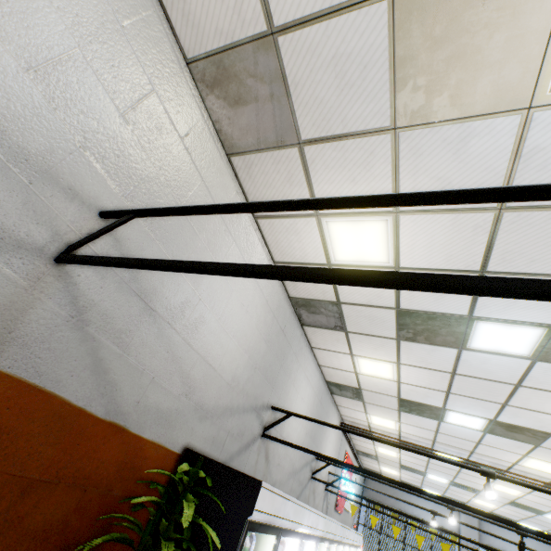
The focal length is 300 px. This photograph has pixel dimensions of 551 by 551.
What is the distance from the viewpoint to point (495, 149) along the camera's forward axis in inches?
97.8

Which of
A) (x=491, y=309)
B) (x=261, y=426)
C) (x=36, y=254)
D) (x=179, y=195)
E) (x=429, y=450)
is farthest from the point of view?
(x=429, y=450)

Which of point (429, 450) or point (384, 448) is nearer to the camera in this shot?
point (429, 450)

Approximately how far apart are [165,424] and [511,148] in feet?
12.6

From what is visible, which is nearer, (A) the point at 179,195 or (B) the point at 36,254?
(B) the point at 36,254

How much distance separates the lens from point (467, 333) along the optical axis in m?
4.33

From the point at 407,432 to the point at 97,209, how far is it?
965 cm

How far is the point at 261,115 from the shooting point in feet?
9.56

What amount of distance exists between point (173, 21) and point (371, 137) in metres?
1.96

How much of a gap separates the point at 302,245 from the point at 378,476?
3208 millimetres

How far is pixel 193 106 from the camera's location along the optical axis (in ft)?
9.50

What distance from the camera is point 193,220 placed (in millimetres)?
2980

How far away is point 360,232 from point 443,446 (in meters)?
8.13

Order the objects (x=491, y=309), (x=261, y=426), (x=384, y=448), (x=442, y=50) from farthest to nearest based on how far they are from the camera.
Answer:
1. (x=384, y=448)
2. (x=261, y=426)
3. (x=491, y=309)
4. (x=442, y=50)

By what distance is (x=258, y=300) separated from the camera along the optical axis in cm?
427

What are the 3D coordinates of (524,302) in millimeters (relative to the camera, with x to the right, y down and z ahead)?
(2915, 328, 3566)

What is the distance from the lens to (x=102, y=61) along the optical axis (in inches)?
81.9

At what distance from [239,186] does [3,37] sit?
233cm

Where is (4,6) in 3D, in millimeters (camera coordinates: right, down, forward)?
(-1457, -1442, 1591)

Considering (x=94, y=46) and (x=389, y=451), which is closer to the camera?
(x=94, y=46)

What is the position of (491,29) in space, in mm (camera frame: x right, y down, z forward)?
(1374, -1571, 1988)

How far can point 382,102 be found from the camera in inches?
98.3

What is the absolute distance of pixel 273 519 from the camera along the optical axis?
9.53ft
